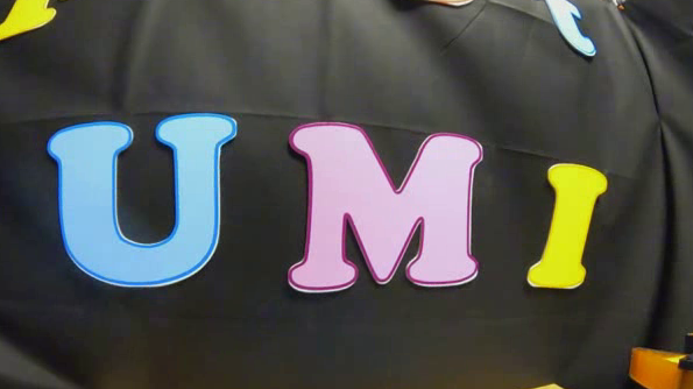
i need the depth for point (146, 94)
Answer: about 54.2 centimetres
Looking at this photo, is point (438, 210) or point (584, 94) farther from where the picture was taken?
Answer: point (584, 94)
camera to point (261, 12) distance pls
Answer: about 61.0 centimetres
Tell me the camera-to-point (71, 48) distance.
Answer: about 52.1 centimetres
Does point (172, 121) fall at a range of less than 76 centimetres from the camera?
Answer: yep
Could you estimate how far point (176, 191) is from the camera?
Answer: about 53.7 centimetres
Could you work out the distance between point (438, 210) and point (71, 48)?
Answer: about 76.2 centimetres
